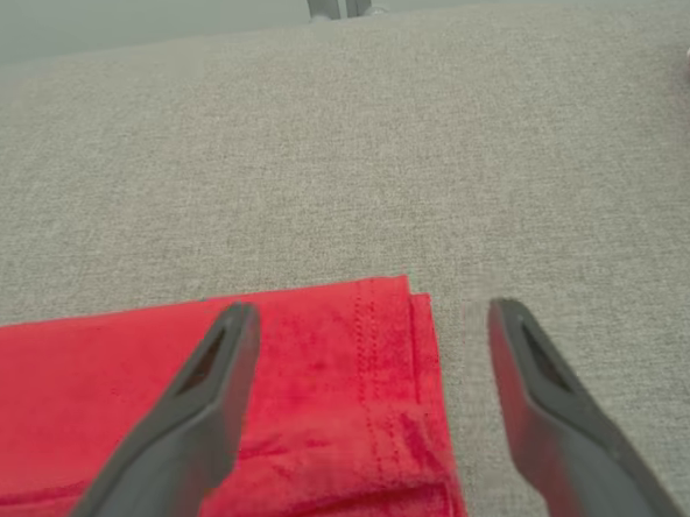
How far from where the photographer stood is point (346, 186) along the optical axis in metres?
0.26

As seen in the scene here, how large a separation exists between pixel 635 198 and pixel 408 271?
99mm

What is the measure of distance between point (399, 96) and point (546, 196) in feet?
0.34

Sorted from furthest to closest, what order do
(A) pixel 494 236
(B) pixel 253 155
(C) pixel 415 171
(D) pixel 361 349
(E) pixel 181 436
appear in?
1. (B) pixel 253 155
2. (C) pixel 415 171
3. (A) pixel 494 236
4. (D) pixel 361 349
5. (E) pixel 181 436

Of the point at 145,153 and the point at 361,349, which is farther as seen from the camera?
the point at 145,153

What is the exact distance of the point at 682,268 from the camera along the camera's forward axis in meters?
0.21

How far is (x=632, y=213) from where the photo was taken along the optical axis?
22.7 centimetres

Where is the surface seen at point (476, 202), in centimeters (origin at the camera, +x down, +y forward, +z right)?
(-2.4, 24.1, 5.5)

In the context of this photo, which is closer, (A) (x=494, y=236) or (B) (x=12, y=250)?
(A) (x=494, y=236)

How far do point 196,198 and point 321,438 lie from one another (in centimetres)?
14.5

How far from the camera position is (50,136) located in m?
0.33

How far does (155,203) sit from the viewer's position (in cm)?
26.8

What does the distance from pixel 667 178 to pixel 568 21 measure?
15.9 cm

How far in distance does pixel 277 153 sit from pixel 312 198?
0.04m

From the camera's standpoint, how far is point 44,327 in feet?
0.64

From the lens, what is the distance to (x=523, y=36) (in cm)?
34.3

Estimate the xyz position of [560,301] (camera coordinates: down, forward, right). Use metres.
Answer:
(0.015, 0.204, 0.076)

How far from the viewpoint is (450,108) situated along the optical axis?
11.47 inches

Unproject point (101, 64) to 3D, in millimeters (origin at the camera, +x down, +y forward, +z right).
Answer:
(-135, 404, -169)

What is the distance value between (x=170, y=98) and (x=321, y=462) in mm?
256

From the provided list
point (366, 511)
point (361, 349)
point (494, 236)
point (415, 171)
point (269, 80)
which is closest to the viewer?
point (366, 511)

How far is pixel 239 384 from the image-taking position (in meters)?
0.09

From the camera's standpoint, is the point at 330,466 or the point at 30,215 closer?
the point at 330,466
